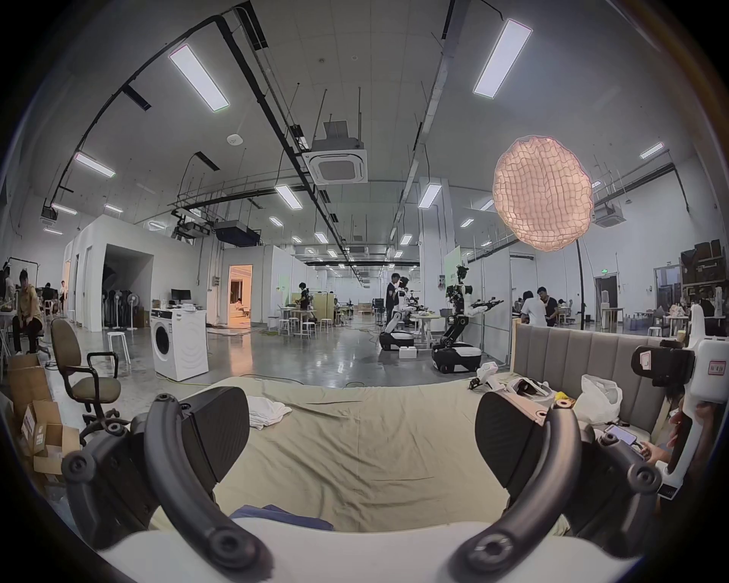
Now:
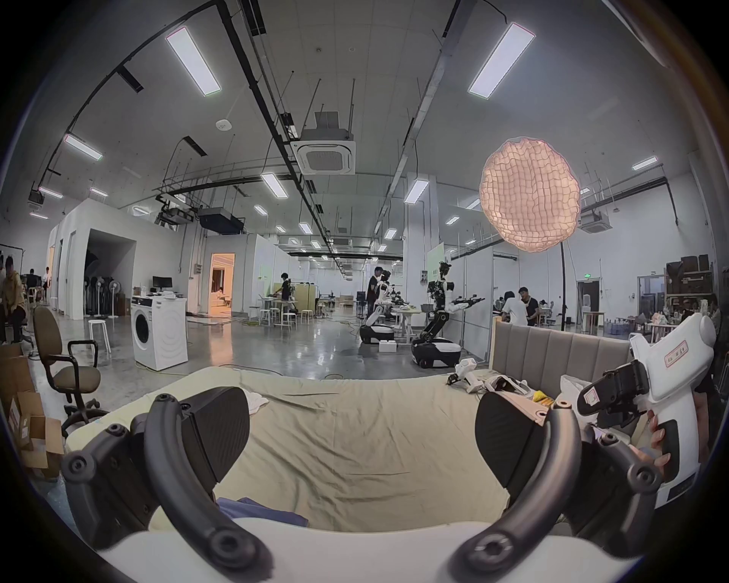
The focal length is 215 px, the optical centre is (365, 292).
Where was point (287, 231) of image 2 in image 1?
[303, 241]
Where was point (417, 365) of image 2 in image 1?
[438, 371]
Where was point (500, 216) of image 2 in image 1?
[515, 217]
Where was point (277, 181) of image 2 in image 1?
[291, 192]
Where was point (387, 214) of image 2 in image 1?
[402, 220]
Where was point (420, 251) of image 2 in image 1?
[436, 256]
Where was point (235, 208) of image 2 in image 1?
[251, 220]
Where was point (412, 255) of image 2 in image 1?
[429, 260]
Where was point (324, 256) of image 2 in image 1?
[340, 265]
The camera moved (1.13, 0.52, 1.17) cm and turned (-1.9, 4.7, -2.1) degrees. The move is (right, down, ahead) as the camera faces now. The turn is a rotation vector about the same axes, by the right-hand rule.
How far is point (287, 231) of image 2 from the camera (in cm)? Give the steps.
Match in image 1: (303, 241)
Lens distortion: small
Without the rotation = (303, 241) rotated by (1.9, -4.7, 2.1) degrees = (285, 229)
Shift in x = 285 - 287 = -2 px, too small to triangulate
Depth ≈ 767.1 cm
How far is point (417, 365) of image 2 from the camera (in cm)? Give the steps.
Match in image 1: (438, 371)
Lens distortion: small
Without the rotation = (438, 371) rotated by (1.9, -4.7, 2.1) degrees = (415, 363)
Shift in x = 415 - 417 = -2 px, too small to triangulate
Depth ≈ 299.8 cm
